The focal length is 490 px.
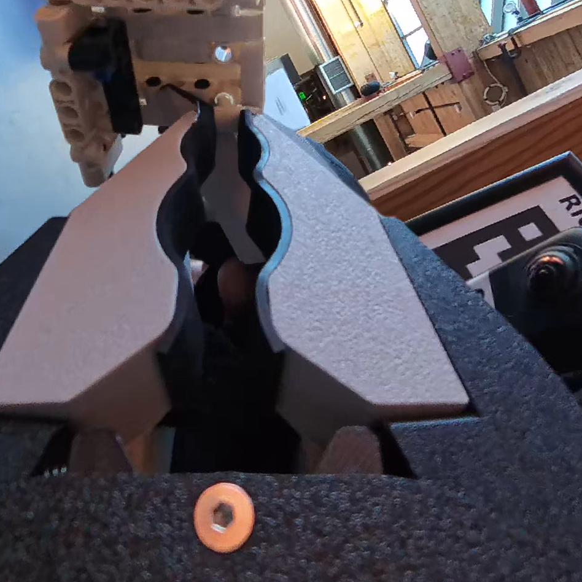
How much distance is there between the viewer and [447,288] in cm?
8.7

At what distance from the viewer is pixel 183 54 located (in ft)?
0.417

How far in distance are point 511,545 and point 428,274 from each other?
4.1 cm

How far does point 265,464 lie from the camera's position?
20.0cm

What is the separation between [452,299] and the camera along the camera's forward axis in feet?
0.281

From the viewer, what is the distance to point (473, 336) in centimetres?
8.1

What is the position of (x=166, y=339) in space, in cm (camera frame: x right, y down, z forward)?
(-1.9, 0.6, 7.4)

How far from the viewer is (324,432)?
0.078m

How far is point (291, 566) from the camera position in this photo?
0.054 meters

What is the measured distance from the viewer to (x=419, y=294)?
0.085 m

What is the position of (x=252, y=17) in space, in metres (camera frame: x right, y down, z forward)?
(-0.010, -0.073, 0.118)

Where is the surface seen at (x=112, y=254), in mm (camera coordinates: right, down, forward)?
(-32, -7, 85)

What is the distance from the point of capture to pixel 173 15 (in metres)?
0.116
